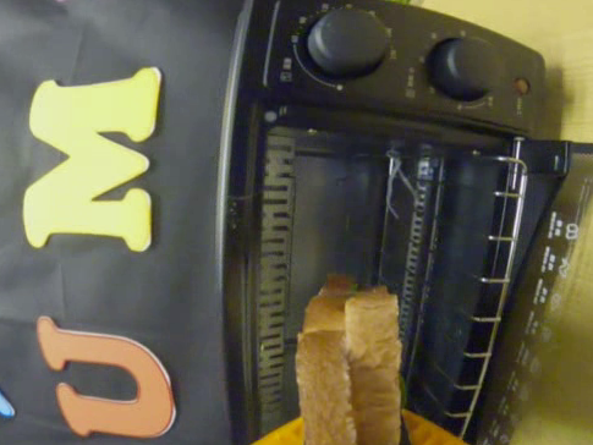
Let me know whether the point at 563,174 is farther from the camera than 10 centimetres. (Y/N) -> Y
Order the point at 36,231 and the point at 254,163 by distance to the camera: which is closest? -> the point at 254,163
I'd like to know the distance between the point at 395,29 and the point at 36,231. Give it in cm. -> 71.0 centimetres
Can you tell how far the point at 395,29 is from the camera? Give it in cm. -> 16.4 centimetres
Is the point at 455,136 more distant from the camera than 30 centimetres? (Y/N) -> N
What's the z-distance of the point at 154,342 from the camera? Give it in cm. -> 63.3 centimetres
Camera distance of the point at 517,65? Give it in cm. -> 17.8 centimetres
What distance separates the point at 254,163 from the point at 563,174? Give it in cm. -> 14.5 centimetres
